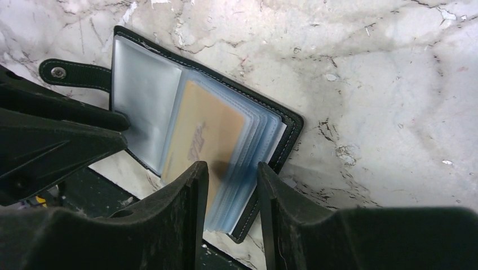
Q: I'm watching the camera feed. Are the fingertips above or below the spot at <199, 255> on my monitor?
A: above
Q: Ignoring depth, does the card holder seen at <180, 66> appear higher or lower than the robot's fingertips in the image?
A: higher
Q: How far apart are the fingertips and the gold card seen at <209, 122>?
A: 0.031 meters
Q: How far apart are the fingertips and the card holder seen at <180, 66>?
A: 0.077 meters
